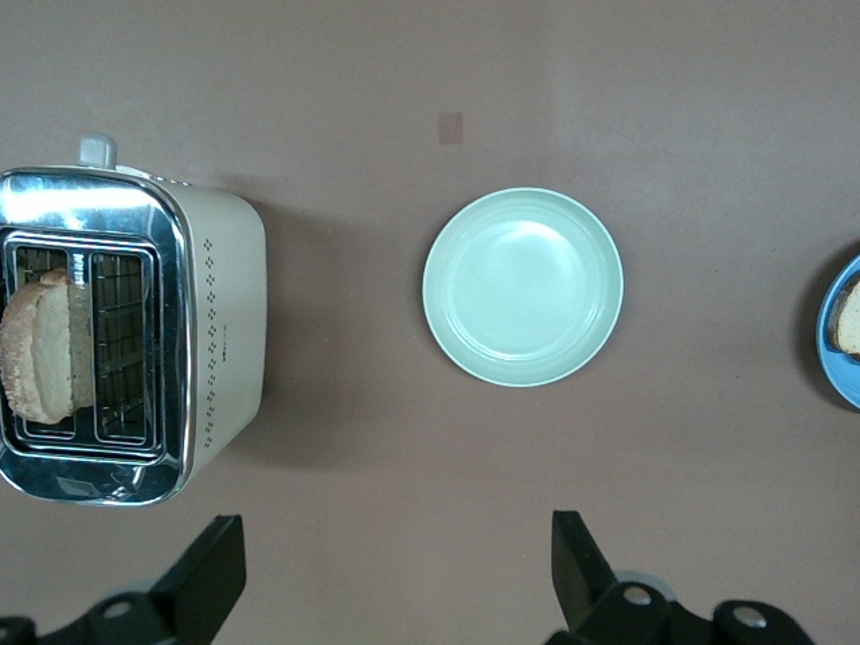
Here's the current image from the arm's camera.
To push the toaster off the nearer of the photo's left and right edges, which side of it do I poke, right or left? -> right
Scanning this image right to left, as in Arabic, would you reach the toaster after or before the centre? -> after
